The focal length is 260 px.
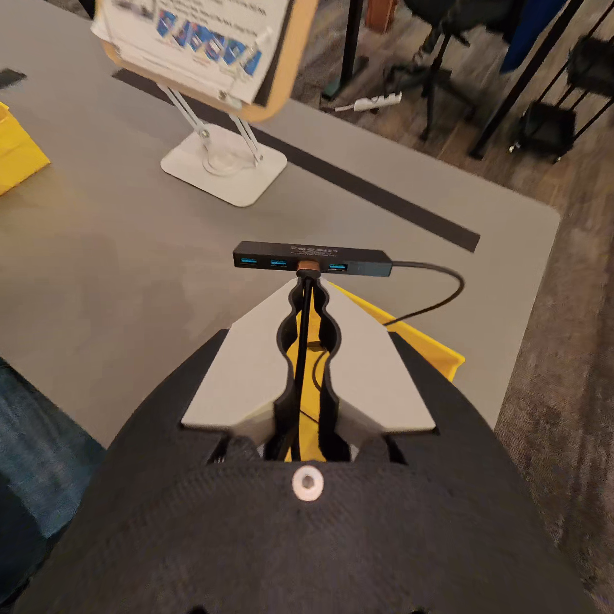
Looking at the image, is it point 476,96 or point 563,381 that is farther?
point 476,96

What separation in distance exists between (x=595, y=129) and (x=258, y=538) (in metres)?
2.79

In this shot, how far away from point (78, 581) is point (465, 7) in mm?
1838

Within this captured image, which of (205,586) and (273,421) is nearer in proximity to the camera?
(205,586)

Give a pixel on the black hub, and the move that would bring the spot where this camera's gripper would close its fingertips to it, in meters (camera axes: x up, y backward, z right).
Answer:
(311, 258), offset (0.017, -0.020, 0.003)

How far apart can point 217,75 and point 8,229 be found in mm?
468

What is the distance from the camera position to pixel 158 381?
1.208 feet

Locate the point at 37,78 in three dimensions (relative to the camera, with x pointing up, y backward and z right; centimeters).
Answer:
(57.2, -64.6, -67.5)

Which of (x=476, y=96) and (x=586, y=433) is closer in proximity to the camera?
(x=586, y=433)

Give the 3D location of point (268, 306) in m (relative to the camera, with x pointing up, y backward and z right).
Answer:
(0.000, -0.108, -0.016)

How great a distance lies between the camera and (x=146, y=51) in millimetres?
365

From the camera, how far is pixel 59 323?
0.40 m

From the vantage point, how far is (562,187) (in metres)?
1.48

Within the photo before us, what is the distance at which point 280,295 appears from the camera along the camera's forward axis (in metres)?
0.12

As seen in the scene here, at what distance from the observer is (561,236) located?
1342mm

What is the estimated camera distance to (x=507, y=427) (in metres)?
0.98

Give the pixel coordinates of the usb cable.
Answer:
(303, 332)

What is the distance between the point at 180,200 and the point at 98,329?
0.27 meters

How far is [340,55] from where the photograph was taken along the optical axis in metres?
1.96
